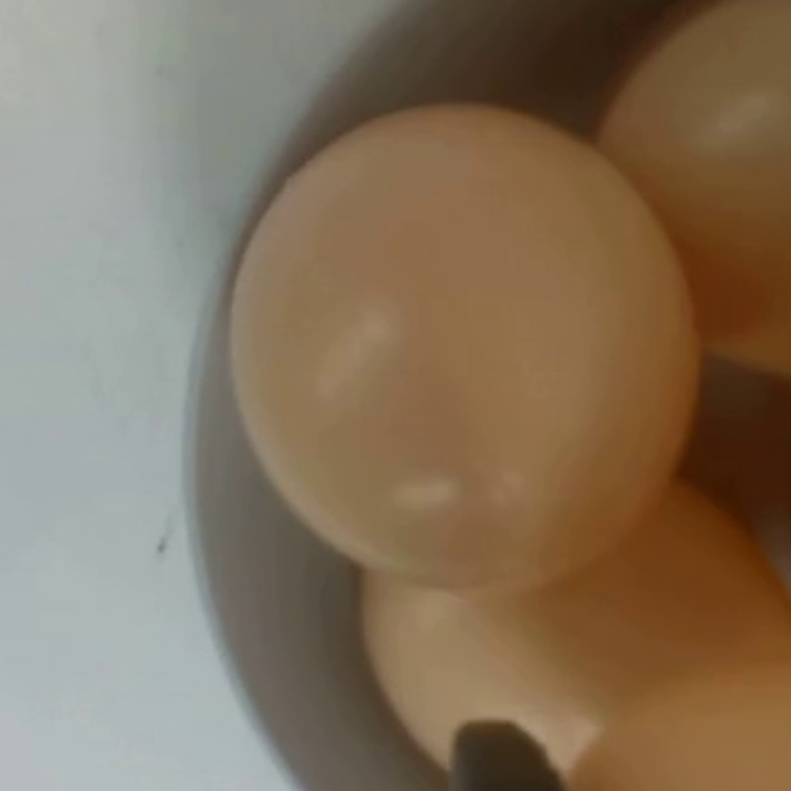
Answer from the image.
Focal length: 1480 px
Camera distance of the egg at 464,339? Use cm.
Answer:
12.7 cm
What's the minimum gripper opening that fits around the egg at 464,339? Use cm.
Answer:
4.3 cm
